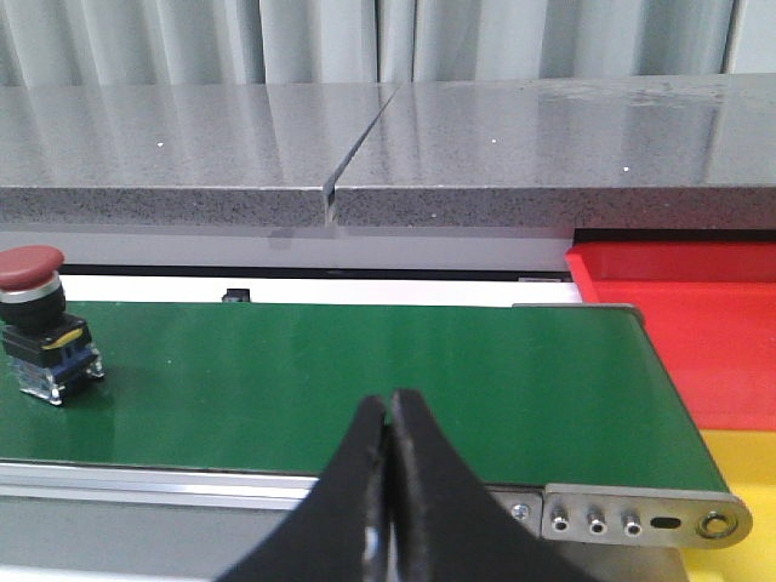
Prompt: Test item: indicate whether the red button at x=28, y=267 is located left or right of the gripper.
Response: For the red button at x=28, y=267, it's left.

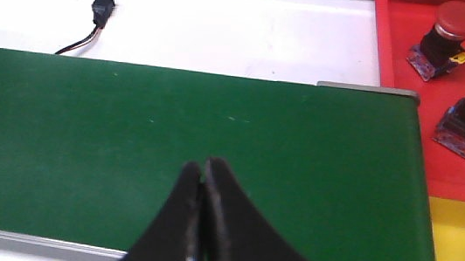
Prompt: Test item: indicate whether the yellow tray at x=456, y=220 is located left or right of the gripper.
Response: For the yellow tray at x=456, y=220, it's right.

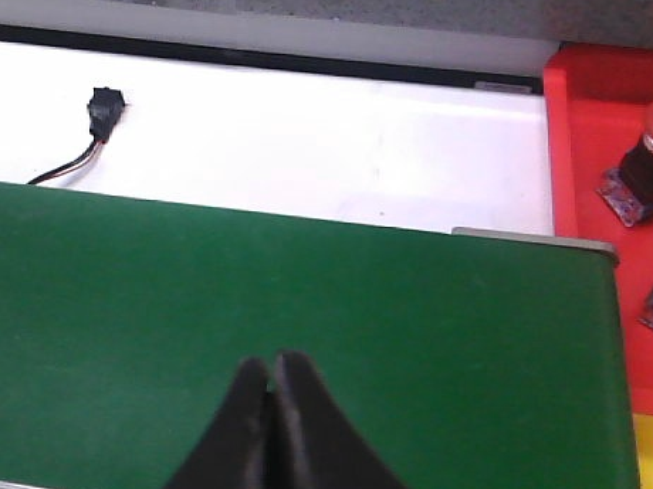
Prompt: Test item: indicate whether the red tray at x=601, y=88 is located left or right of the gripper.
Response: For the red tray at x=601, y=88, it's right.

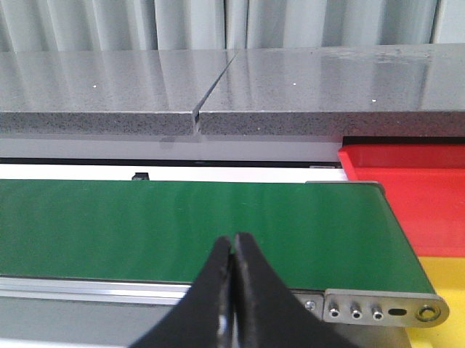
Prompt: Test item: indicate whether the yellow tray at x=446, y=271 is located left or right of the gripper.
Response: For the yellow tray at x=446, y=271, it's right.

